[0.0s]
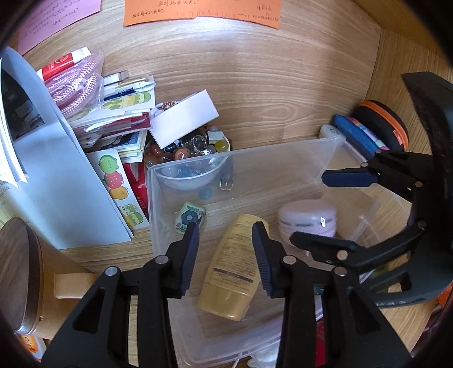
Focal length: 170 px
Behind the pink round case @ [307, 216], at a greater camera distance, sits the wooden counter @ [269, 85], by 96 millimetres.
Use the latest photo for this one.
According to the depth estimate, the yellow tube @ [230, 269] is 135 millimetres from the camera.
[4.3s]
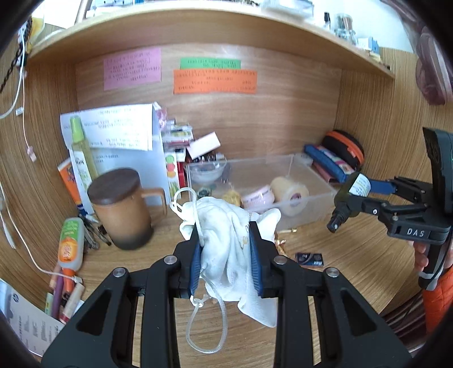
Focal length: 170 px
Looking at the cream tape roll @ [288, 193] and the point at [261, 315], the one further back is the cream tape roll @ [288, 193].
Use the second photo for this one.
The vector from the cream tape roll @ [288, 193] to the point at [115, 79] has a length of 457 millimetres.
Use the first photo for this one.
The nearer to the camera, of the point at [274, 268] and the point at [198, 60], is the point at [274, 268].
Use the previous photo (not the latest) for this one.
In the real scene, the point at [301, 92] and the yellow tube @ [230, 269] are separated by 303 millimetres, point to point.
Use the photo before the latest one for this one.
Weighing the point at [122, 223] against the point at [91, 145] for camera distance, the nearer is the point at [91, 145].
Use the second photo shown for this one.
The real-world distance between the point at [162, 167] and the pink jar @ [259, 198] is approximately 189 millimetres.
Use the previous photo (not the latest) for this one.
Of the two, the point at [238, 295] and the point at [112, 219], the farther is the point at [112, 219].
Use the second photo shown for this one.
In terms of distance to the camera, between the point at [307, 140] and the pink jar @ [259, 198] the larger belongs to the point at [307, 140].
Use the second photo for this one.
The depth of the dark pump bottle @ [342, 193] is 180 millimetres.
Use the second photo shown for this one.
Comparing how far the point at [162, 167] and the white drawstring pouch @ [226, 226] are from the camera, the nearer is the white drawstring pouch @ [226, 226].
